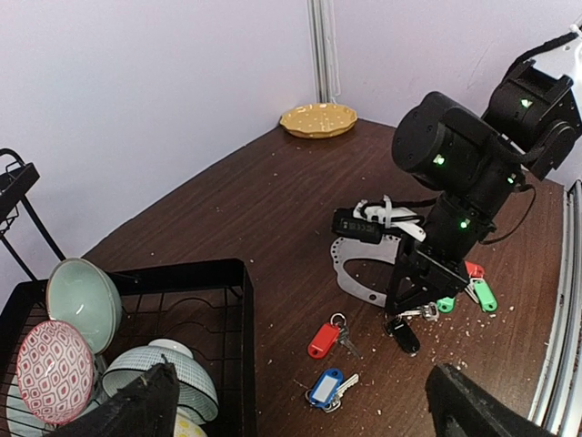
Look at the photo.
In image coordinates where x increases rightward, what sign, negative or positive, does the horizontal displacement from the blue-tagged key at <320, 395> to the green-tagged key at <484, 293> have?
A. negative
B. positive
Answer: B
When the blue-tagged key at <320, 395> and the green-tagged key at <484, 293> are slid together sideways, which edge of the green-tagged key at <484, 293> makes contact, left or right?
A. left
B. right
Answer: A
